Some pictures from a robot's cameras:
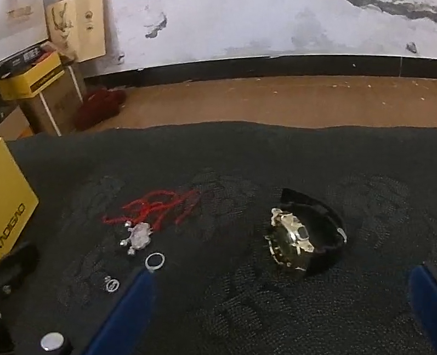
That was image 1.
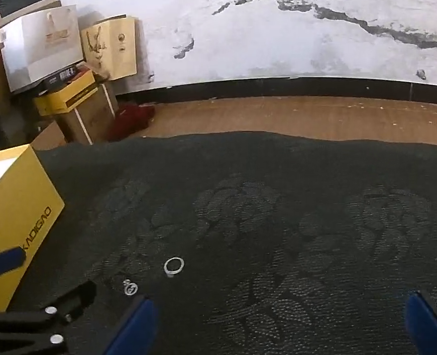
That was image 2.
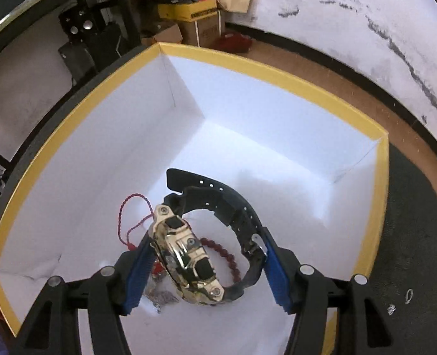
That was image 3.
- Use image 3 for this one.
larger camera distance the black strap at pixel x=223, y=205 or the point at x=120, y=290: the black strap at pixel x=223, y=205
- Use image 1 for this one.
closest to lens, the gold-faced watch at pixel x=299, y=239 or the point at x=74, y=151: the gold-faced watch at pixel x=299, y=239
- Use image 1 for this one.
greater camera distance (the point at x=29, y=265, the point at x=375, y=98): the point at x=375, y=98
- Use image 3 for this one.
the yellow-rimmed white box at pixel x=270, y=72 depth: 14 centimeters
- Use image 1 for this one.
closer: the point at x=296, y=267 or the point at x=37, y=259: the point at x=296, y=267
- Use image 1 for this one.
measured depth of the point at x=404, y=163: 34 centimeters
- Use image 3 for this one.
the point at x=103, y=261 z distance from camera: 17 centimeters
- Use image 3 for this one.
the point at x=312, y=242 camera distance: 18 centimeters
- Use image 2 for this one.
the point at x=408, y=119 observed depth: 117 centimeters
